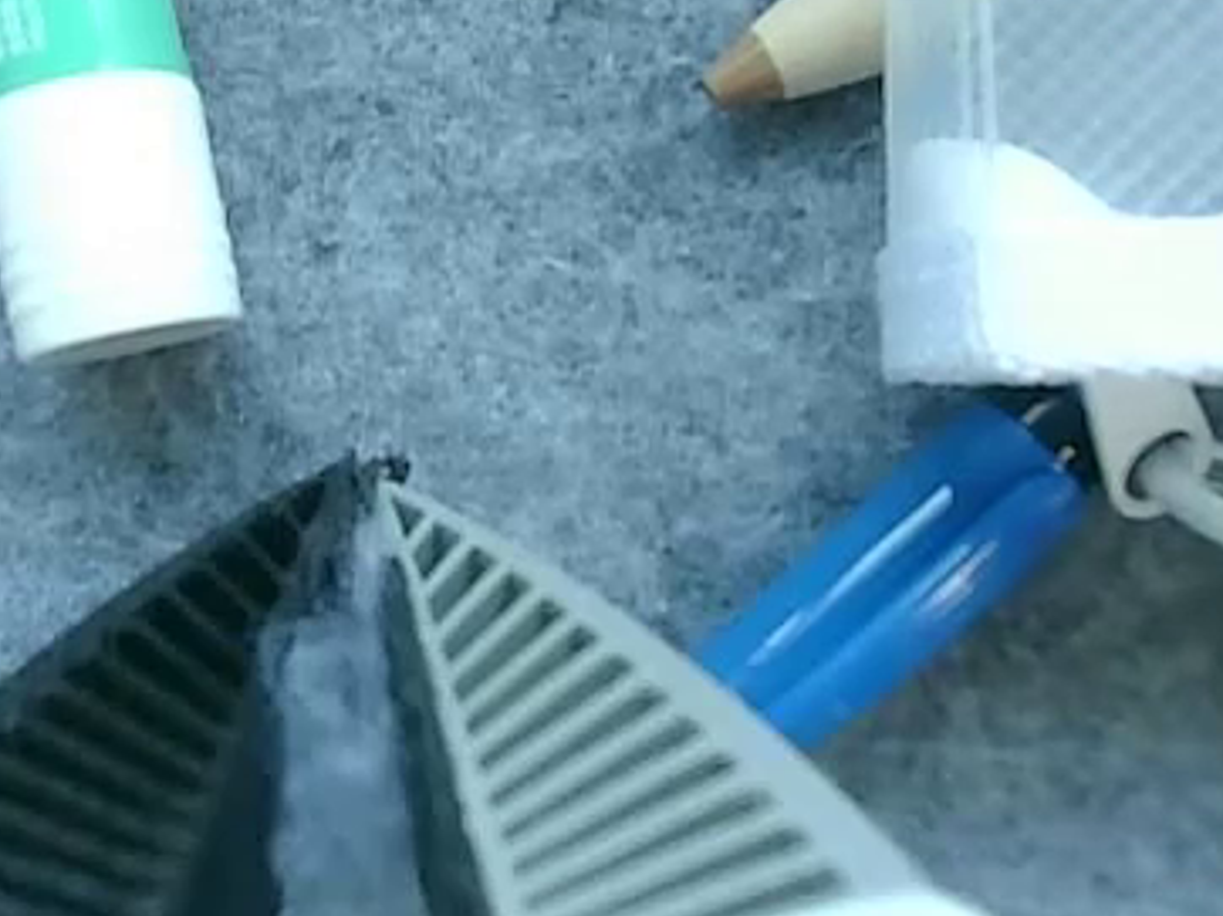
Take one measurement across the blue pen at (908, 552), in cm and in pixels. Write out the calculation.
True span ≈ 1.3 cm
Opposite edges: (862, 502), (972, 622)
Span in pixels = √((972 - 862)² + (622 - 502)²) = 163 px
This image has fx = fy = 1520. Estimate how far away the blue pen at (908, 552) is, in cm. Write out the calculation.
Depth = focal length · true span / span in pixels = 1520 · 1.3 / 163 = 12.1 cm
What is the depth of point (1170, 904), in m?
0.127
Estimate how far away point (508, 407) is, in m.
0.138
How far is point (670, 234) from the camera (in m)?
0.137
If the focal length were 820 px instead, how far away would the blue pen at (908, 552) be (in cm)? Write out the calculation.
Depth = focal length · true span / span in pixels = 820 · 1.3 / 163 = 6.5 cm
